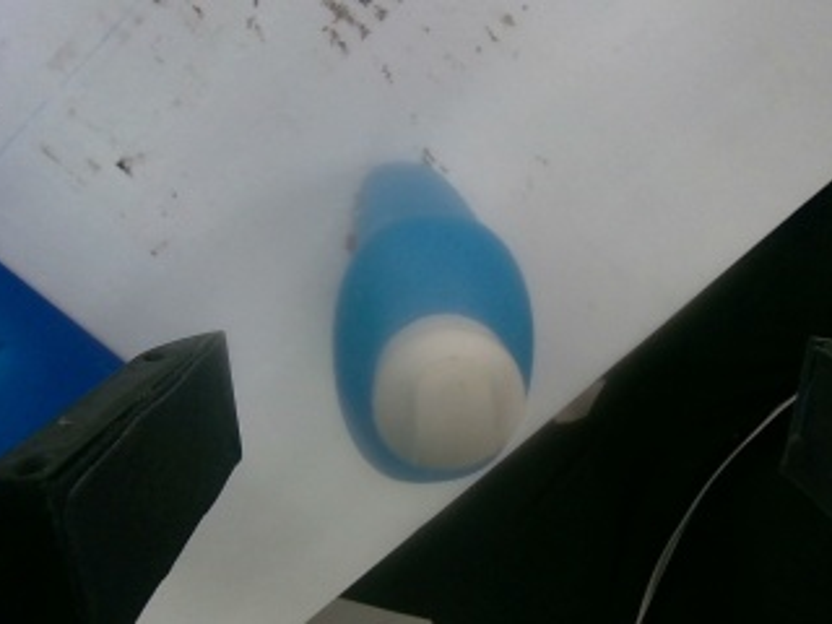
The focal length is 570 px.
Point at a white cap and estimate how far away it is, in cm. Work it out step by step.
Location: (451, 383)
Opposite edges: (449, 315), (449, 469)
Span in the image = 469 − 315 = 154 px
True span ≈ 3.3 cm
Depth = focal length × true span / span in the image = 570 × 3.3 / 154 = 12.2 cm
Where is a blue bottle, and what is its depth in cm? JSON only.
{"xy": [435, 315], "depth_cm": 12.6}
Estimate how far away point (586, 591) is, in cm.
50.5
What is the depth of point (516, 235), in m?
0.303
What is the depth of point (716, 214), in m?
0.315
